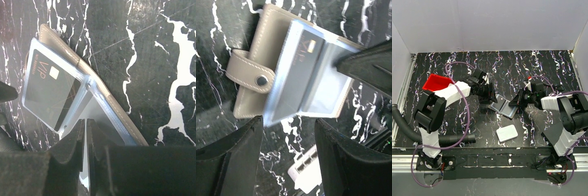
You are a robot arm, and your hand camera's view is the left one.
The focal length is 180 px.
Query: How much approach distance remains between the fingertips and the dark credit card at (51, 92)?
Result: 3.8cm.
Query: How far to the left or right of where the gripper is pointing is the dark credit card at (51, 92)?
Result: Left 3.3cm.
